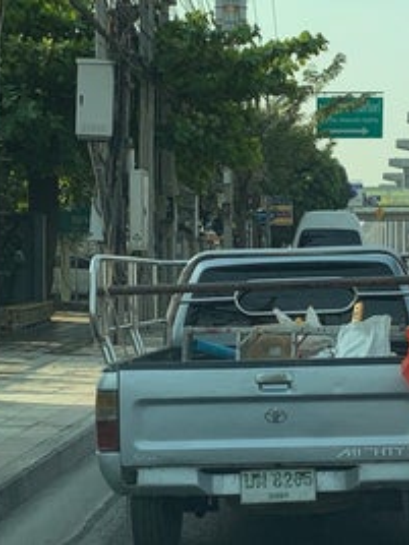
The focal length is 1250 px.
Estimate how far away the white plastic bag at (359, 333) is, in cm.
722.7
